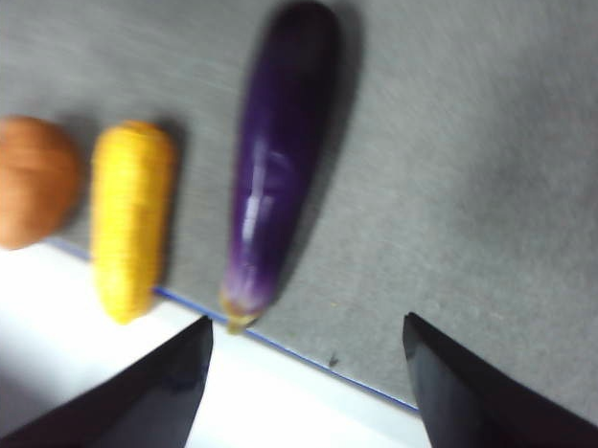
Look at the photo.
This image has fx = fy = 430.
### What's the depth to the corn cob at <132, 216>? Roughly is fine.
Somewhere near 27 centimeters.

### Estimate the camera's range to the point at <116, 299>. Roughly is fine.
Depth: 27 centimeters.

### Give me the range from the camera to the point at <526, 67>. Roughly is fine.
About 22 centimeters.

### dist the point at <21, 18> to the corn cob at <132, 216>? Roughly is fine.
It comes to 22 centimeters.

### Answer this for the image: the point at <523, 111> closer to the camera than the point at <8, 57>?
yep

